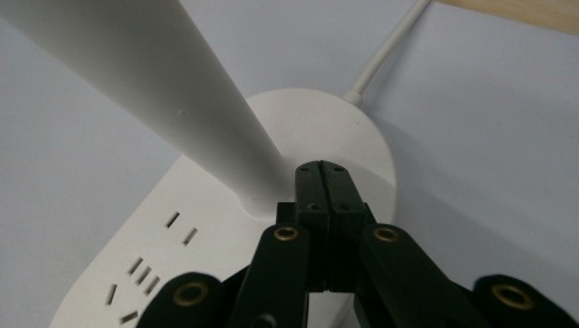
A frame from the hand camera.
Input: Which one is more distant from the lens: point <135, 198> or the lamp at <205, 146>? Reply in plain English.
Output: It would be point <135, 198>.
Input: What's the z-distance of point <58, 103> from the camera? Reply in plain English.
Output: It's about 243 millimeters away.
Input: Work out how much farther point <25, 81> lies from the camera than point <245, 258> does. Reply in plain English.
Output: That's about 159 millimeters.
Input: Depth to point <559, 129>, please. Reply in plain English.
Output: It's about 128 millimeters away.
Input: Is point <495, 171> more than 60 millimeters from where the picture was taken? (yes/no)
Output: yes
